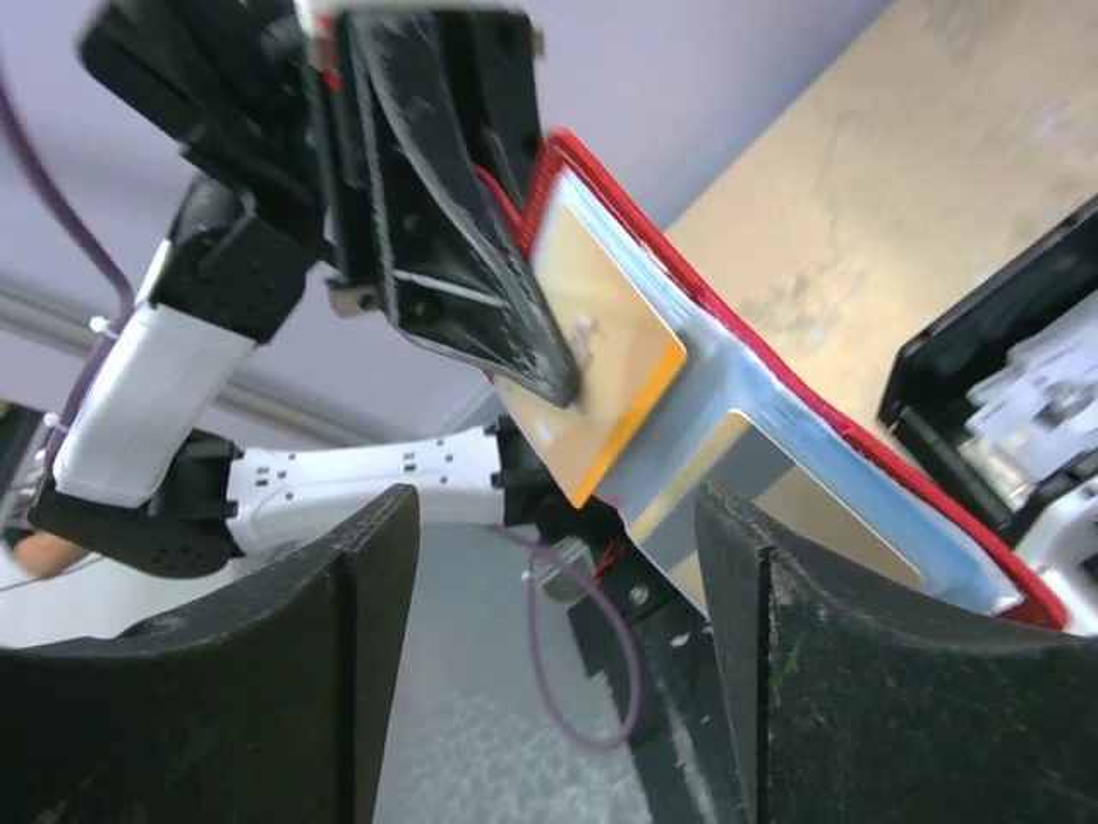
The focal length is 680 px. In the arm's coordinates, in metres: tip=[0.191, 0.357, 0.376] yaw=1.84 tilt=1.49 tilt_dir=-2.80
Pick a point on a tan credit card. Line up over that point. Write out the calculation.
Tan credit card: at (630, 356)
Going straight down, the gripper lands at: (1005, 700)
Error right in the image ≈ 0.012 m (measured parallel to the ground, though from here the point appears left of the landing spot)
Error up in the image ≈ 0.040 m
Image right, in the arm's axes = (cos(yaw), sin(yaw)) = (cos(1.84), sin(1.84)) = (-0.266, 0.964)
Image up, in the arm's axes = (-sin(yaw), cos(yaw)) = (-0.964, -0.266)
Move = error right * image right + error up * image up = 0.012 * (-0.266, 0.964) + 0.040 * (-0.964, -0.266) = (-0.042, 0.001) m
Target = tip + move = (0.191, 0.357) + (-0.042, 0.001) = (0.149, 0.358) m
Distance to move = sqrt((-0.042)^2 + 0.001^2) = 0.042 m
Lined up to begin with (within 0.02 m)? 0.042 >= 0.02, so no
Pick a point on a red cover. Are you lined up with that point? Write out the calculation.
Red cover: at (561, 153)
Going straight down, the gripper lands at: (1005, 700)
Error right in the image ≈ 0.021 m (measured parallel to the ground, though from here the point appears left of the landing spot)
Error up in the image ≈ 0.080 m
Image right, in the arm's axes = (cos(yaw), sin(yaw)) = (cos(1.84), sin(1.84)) = (-0.266, 0.964)
Image up, in the arm's axes = (-sin(yaw), cos(yaw)) = (-0.964, -0.266)
Move = error right * image right + error up * image up = 0.021 * (-0.266, 0.964) + 0.080 * (-0.964, -0.266) = (-0.083, -0.001) m
Target = tip + move = (0.191, 0.357) + (-0.083, -0.001) = (0.108, 0.356) m
Distance to move = sqrt((-0.083)^2 + (-0.001)^2) = 0.083 m
Lined up (within 0.02 m)? 0.083 >= 0.02, so no
